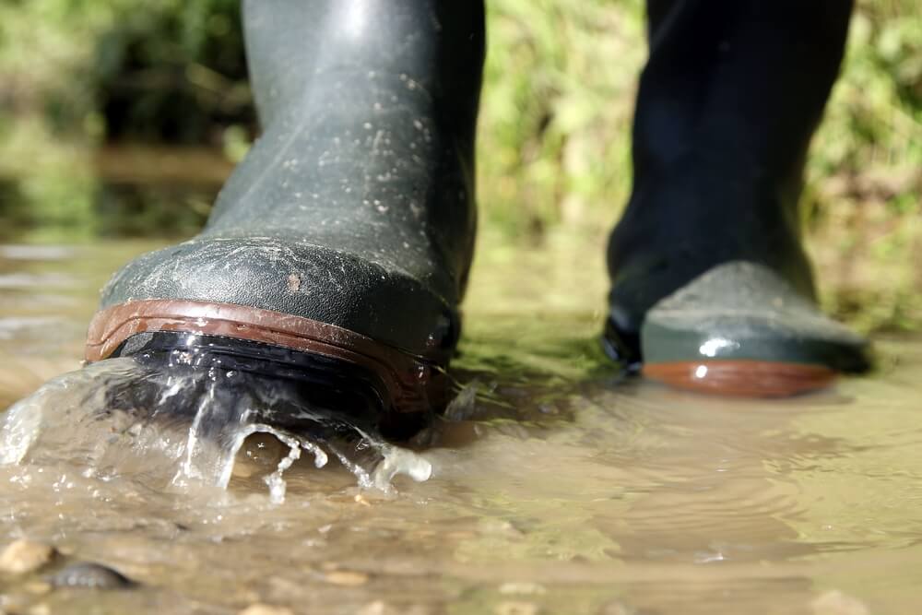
Q1. What's the range from the camera to the spot at column 653, row 331, in millimetres? Reply in plain English.
A1. The depth of the spot at column 653, row 331 is 695 mm.

Q2. From the camera, how far is the brown rubber sole trim located at column 282, row 332, in millimetres? Reply in plain English.
A2. The distance from the camera to the brown rubber sole trim located at column 282, row 332 is 544 mm.

Q3. Which is nearer to the camera, would you say: the boot toe located at column 295, row 289 or the pebble located at column 90, row 577? Reply in plain English.
A3. Between the pebble located at column 90, row 577 and the boot toe located at column 295, row 289, the nearer to the camera turns out to be the pebble.

Q4. How far does the spot at column 393, row 419 lie from the point of view of this shot, in millimetres? Reply in plain English.
A4. From the viewpoint of this photo, the spot at column 393, row 419 is 576 mm away.

Q5. Find the depth of the spot at column 235, row 356. (in millimetres) Reply in plain English.
A5. The depth at the spot at column 235, row 356 is 541 mm.

Q6. Depth of the spot at column 121, row 454 from the viewer, in millimetres? Reply in plain English.
A6. The image puts the spot at column 121, row 454 at a depth of 529 mm.

Q7. The brown rubber sole trim located at column 282, row 332 from the pebble located at column 90, row 577, distance, in millimetres? Reply in plain English.
A7. From the brown rubber sole trim located at column 282, row 332 to the pebble located at column 90, row 577 it is 123 mm.

